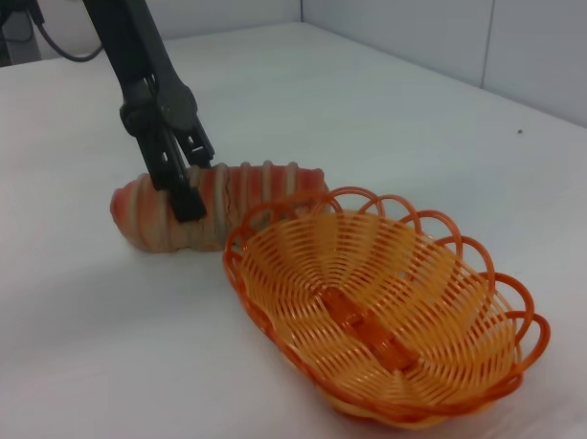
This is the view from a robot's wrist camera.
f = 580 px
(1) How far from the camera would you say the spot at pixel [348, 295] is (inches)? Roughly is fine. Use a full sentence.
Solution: From where the picture was taken, the spot at pixel [348, 295] is about 13 in away.
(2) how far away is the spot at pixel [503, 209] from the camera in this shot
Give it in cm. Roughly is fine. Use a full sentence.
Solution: The estimated depth of the spot at pixel [503, 209] from the camera is 42 cm.
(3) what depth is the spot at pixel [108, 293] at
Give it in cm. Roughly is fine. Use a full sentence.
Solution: Relative to the camera, the spot at pixel [108, 293] sits at a depth of 35 cm.
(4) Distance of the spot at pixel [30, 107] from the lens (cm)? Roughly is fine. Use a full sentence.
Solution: Measured from the camera, the spot at pixel [30, 107] is 66 cm away.
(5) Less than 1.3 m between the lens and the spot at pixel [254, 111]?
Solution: yes
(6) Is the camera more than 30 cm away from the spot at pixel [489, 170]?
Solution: yes
